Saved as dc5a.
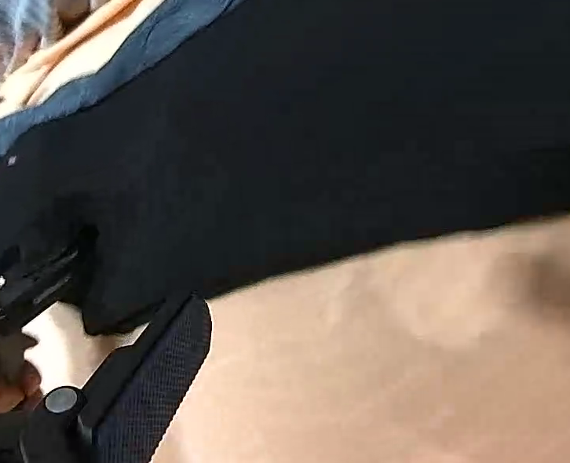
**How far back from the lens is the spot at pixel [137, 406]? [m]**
approximately 0.090 meters

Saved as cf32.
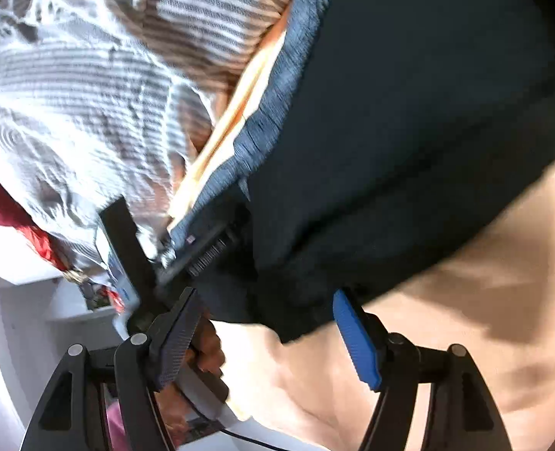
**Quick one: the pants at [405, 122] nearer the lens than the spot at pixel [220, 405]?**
yes

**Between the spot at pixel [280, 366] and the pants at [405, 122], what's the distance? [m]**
approximately 0.244 meters

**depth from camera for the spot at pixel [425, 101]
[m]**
approximately 0.079 meters

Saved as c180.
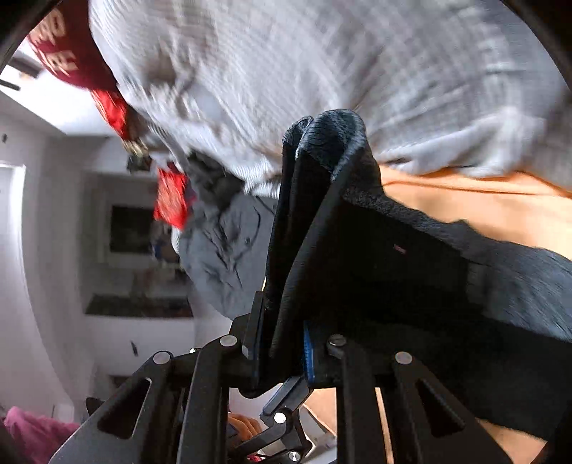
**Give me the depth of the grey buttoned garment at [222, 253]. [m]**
approximately 0.685 meters

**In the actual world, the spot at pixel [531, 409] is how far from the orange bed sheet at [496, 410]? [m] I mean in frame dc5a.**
approximately 0.013 meters

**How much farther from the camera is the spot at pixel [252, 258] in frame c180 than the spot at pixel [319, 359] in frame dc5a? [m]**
0.348 meters

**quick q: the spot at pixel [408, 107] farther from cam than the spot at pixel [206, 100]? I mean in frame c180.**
no

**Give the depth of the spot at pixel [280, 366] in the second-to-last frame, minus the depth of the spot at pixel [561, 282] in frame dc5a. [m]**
0.086 meters

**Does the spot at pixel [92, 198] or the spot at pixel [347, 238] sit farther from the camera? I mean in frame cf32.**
the spot at pixel [92, 198]

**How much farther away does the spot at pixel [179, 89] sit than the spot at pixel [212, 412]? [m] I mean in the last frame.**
approximately 0.238 meters

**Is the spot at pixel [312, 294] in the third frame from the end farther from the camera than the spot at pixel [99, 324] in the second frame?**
no

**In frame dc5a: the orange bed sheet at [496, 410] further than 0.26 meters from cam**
no

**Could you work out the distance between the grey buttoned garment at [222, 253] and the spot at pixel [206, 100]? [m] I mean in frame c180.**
approximately 0.482 meters

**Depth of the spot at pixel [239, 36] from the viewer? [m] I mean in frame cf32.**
approximately 0.159 meters

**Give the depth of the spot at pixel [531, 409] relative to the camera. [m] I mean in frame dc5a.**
approximately 0.143 meters

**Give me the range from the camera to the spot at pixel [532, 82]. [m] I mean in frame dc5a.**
approximately 0.140 meters

